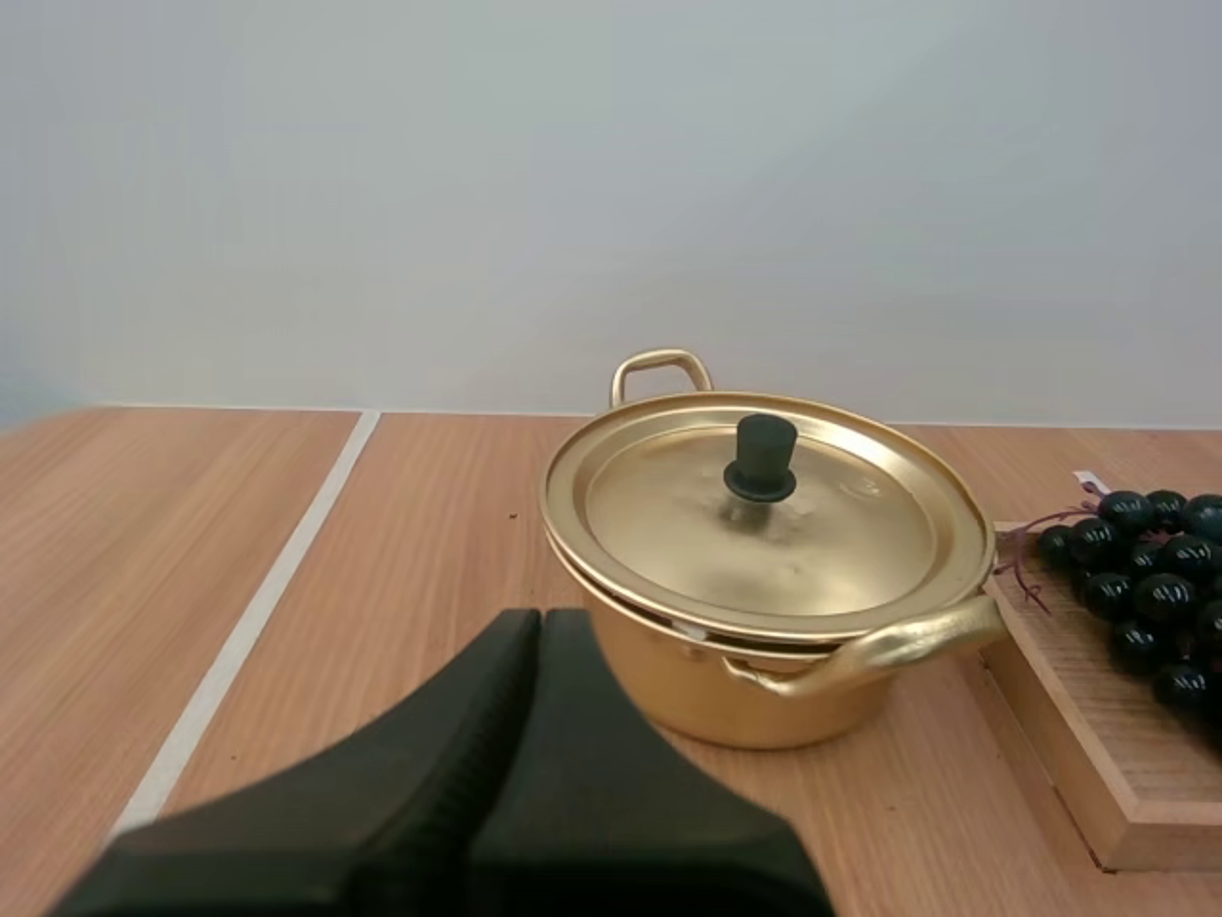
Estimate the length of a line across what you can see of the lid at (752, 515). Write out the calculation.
True size: about 16.6 cm
Endpoints: (545, 481), (992, 555)
Size in pixels = sqrt((992 - 545)^2 + (555 - 481)^2) = 453 px
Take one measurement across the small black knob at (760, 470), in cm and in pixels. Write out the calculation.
True size: about 3.3 cm
Endpoints: (759, 501), (762, 415)
Size in pixels = sqrt((762 - 759)^2 + (501 - 415)^2) = 86 px
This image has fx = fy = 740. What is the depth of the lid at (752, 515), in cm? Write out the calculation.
Depth = focal length * true size / size in pixels = 740 * 16.6 / 453 = 27.1 cm
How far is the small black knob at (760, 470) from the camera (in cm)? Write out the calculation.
Depth = focal length * true size / size in pixels = 740 * 3.3 / 86 = 28.4 cm
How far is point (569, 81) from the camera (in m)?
0.396
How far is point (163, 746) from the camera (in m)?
0.267
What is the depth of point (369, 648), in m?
0.312
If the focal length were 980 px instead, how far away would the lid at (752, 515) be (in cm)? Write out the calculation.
Depth = focal length * true size / size in pixels = 980 * 16.6 / 453 = 35.9 cm
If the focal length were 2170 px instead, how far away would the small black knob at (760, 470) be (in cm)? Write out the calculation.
Depth = focal length * true size / size in pixels = 2170 * 3.3 / 86 = 83.3 cm
